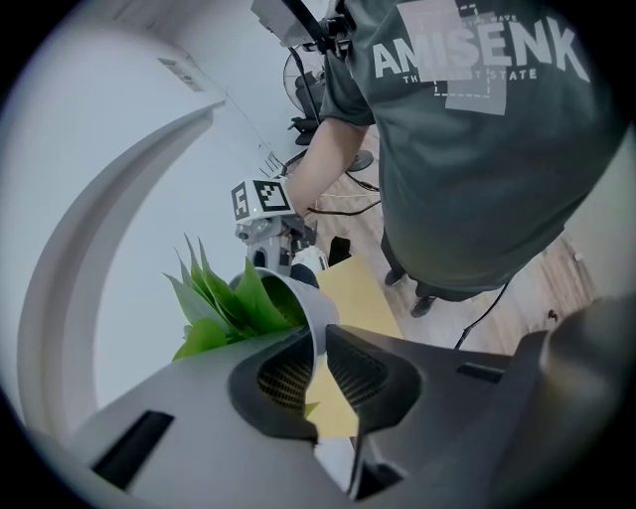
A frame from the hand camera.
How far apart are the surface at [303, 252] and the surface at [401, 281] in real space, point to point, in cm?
Around 84.4 centimetres

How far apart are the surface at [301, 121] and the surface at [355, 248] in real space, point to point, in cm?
Around 185.0 centimetres

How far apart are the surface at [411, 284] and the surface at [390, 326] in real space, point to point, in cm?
Around 81.7 centimetres

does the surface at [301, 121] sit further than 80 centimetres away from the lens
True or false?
True

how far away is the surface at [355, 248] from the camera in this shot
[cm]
Around 137.5 centimetres

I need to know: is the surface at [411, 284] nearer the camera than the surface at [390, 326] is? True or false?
False

